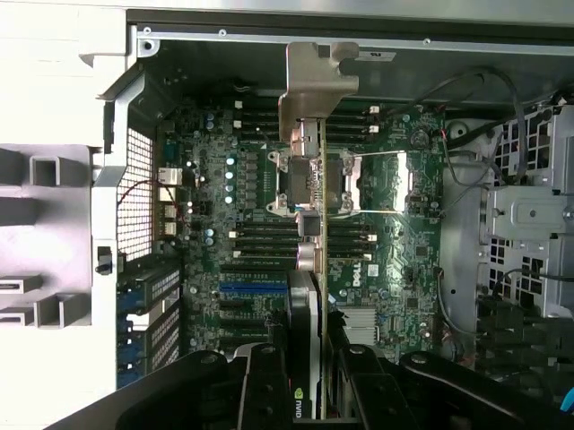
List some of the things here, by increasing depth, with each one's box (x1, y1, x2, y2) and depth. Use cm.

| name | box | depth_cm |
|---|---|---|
| green motherboard | [159, 97, 444, 362] | 38.6 |
| silver heatsink | [340, 307, 378, 346] | 38.9 |

